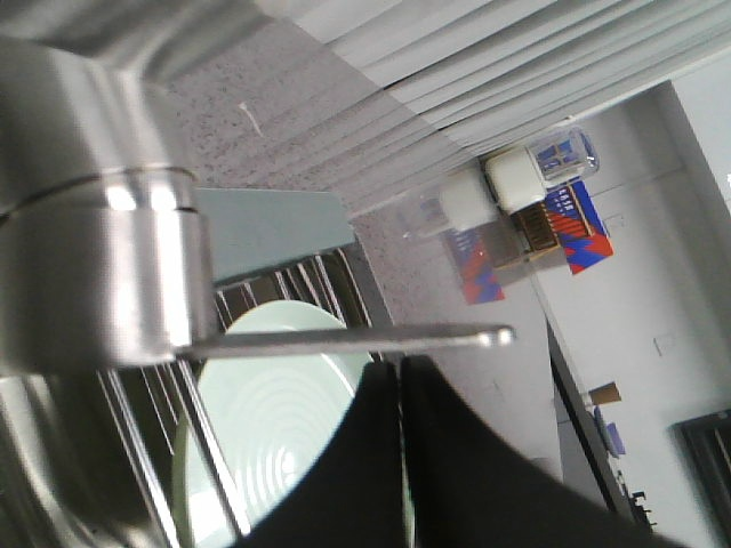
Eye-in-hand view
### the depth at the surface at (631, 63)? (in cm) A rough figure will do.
125 cm

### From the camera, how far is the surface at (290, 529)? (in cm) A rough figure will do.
6 cm

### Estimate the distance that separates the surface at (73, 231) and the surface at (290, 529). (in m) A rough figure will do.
0.06 m

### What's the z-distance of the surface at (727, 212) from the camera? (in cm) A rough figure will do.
212 cm

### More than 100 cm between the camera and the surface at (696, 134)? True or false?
true

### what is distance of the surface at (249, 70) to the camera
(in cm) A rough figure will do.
33 cm

